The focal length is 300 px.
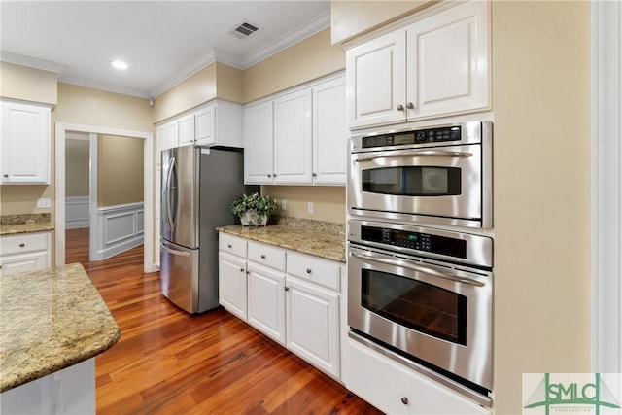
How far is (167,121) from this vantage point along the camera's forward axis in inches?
165

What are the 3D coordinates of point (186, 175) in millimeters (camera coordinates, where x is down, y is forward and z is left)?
(-333, 3096, 1295)

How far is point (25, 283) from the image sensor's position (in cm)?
126

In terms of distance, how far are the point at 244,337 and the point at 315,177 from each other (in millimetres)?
1572

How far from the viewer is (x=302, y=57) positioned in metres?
2.65

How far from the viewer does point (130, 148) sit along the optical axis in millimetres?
6047

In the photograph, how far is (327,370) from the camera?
206cm

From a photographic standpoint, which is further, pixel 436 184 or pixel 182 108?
pixel 182 108

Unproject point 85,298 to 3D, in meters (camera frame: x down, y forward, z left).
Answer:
(0.34, 1.11, 0.84)

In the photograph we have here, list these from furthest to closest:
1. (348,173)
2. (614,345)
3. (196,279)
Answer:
(196,279)
(348,173)
(614,345)

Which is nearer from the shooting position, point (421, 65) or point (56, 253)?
point (421, 65)

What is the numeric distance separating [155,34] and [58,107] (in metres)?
2.02

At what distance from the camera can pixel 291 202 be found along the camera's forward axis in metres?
3.24

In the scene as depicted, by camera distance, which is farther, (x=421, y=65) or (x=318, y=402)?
(x=318, y=402)

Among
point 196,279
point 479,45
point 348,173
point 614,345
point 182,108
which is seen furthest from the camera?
point 182,108

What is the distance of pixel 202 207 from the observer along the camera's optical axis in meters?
3.04

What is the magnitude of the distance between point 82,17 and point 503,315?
11.9ft

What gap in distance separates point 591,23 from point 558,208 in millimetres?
627

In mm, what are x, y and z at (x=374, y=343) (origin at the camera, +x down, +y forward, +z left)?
(793, 1739, -371)

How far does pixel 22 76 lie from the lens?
10.7ft

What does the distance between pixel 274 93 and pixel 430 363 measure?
2.58 metres

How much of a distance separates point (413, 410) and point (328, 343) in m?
0.65

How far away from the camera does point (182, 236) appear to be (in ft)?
10.4
